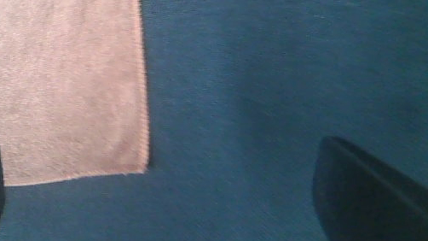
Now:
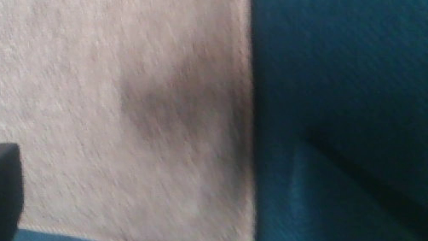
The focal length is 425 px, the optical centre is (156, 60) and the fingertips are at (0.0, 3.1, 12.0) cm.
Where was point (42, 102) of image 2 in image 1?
[25, 100]
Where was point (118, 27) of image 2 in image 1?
[77, 48]
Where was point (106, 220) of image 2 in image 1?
[64, 166]
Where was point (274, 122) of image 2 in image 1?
[155, 85]
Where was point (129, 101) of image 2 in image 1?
[81, 87]
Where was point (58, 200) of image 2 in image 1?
[32, 161]
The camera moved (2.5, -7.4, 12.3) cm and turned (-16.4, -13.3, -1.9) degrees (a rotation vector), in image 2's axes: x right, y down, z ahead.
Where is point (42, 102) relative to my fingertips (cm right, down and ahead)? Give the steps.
Same point in image 1: (25, 100)
Lens distortion: small
Without the rotation = (25, 100) rotated by (16.4, 13.3, 1.9) degrees = (128, -25)
Shift in y = -25 − 102 = -127 px
Pixels from centre = -25 − 60 = -85 px
Depth = (focal length × move down − pixels from centre × move ahead) / shift = (425 × (-7.4) − (-85) × 12.3) / (-127) = (-3145 − (-1045.5)) / (-127) = -2099.5 / (-127) = 16.5 cm
Right of the camera = (x − centre x) × depth / focal length = (42 − 156) × 16.5 / 425 = -4.4 cm
Down from the camera = (y − centre y) × depth / focal length = (102 − 60) × 16.5 / 425 = 1.6 cm
Offset = (right, down, depth) − fingertips = (-4.4, 1.6, 16.5) − (0.0, 3.1, 12.0) = (-4.4, -1.5, 4.5) cm
Between the fingers? no
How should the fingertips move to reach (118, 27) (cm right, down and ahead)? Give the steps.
Same point in image 1: (77, 48)
Lens distortion: small
Without the rotation = (77, 48) rotated by (16.4, 13.3, 1.9) degrees = (178, -79)
Shift in y = -79 − 27 = -106 px
Pixels from centre = -79 − 60 = -139 px
Depth = (focal length × move down − pixels from centre × move ahead) / shift = (425 × (-7.4) − (-139) × 12.3) / (-106) = (-3145 − (-1709.7)) / (-106) = -1435.3 / (-106) = 13.5 cm
Right of the camera = (x − centre x) × depth / focal length = (118 − 156) × 13.5 / 425 = -1.2 cm
Down from the camera = (y − centre y) × depth / focal length = (27 − 60) × 13.5 / 425 = -1.0 cm
Offset = (right, down, depth) − fingertips = (-1.2, -1.0, 13.5) − (0.0, 3.1, 12.0) = (-1.2, -4.1, 1.5) cm
Between the fingers? no
